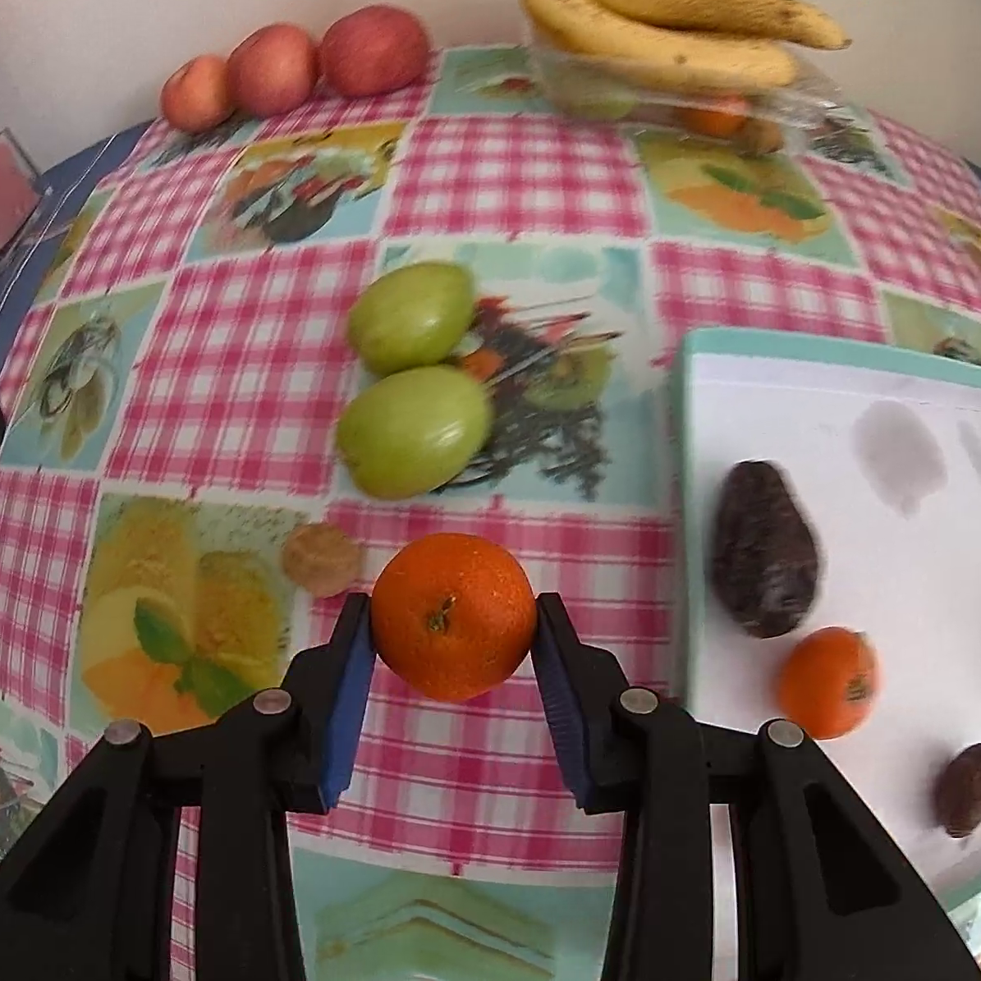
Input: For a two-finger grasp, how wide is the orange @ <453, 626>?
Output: approximately 4 cm
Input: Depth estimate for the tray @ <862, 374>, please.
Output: approximately 15 cm
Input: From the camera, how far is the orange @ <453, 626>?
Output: approximately 10 cm
